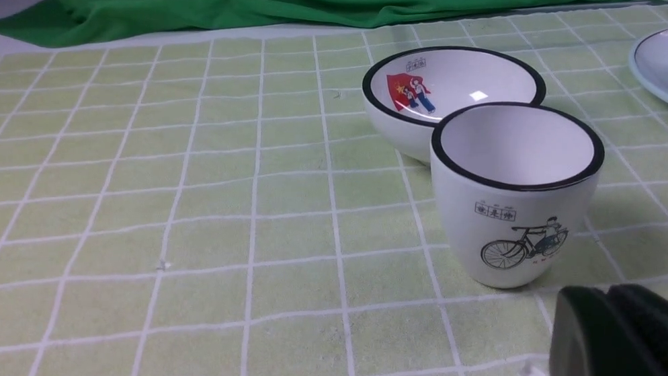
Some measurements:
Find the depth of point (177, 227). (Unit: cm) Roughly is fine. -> 36cm
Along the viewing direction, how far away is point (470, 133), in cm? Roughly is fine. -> 30cm
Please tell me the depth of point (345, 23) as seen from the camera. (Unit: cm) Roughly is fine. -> 59cm
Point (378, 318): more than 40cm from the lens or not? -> no
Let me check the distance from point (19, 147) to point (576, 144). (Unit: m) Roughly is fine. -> 0.37m
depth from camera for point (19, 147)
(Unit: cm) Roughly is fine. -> 44cm
